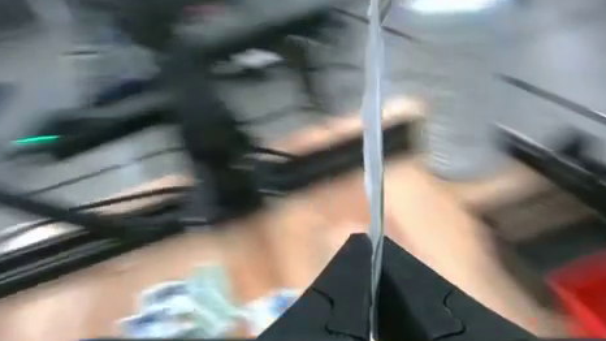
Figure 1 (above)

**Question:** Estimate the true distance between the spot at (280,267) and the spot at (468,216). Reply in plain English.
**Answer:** About 22.1 centimeters apart.

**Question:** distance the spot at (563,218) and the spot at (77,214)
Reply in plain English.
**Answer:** Looks like 55.9 centimeters.

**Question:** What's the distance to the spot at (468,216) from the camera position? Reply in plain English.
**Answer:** Its depth is about 46.8 centimeters.

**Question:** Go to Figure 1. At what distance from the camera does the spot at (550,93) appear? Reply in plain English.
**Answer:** The spot at (550,93) sits about 236.0 centimeters away.

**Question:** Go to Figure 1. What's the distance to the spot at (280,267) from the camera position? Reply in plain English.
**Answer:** Around 47.6 centimeters.

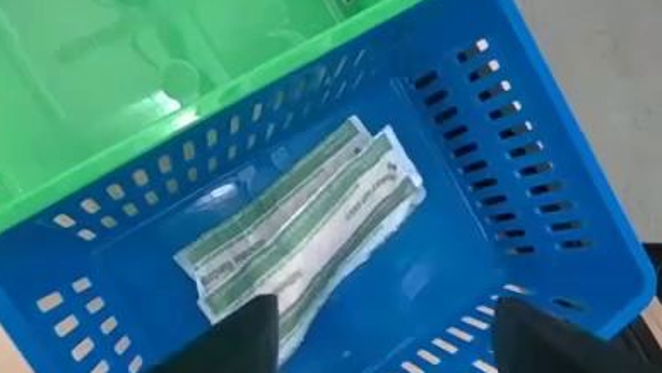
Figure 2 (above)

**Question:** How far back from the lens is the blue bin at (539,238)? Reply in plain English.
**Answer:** Estimated at 18.5 centimeters.

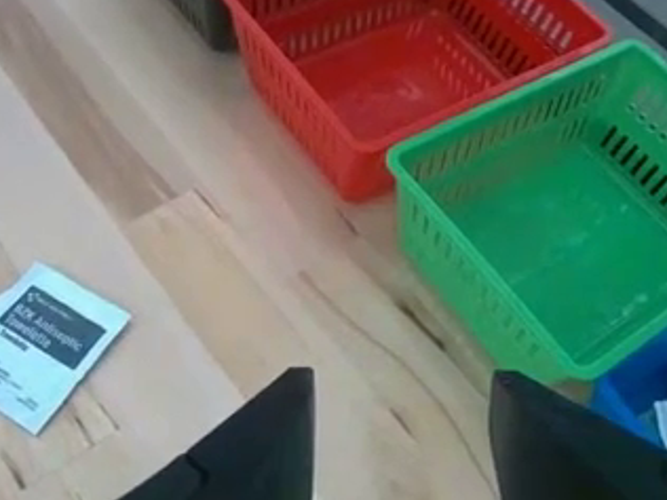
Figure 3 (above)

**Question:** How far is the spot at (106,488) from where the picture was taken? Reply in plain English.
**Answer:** Its depth is about 24.0 centimeters.

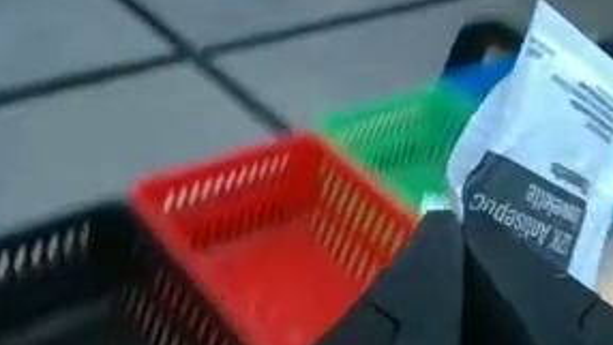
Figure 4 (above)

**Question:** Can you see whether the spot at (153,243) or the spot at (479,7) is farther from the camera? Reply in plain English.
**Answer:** The spot at (479,7), by depth.

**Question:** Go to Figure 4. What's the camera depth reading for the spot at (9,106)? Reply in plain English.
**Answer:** Roughly 192.1 centimeters from the viewpoint.

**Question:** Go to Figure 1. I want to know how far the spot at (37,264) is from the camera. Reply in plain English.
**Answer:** 56.6 centimeters or so.

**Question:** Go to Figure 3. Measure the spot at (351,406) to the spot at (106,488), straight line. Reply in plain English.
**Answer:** About 9.5 centimeters, straight-line.

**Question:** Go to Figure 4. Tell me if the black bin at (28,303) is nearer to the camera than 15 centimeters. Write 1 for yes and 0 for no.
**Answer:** 0

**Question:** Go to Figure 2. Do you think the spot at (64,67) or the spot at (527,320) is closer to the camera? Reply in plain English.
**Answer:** Should be the spot at (527,320).

